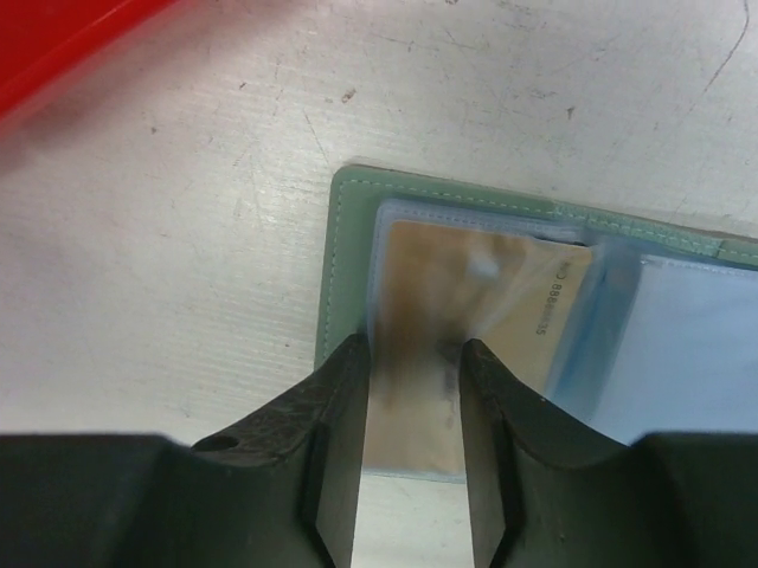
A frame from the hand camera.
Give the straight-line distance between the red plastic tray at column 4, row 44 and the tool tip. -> 11.0 cm
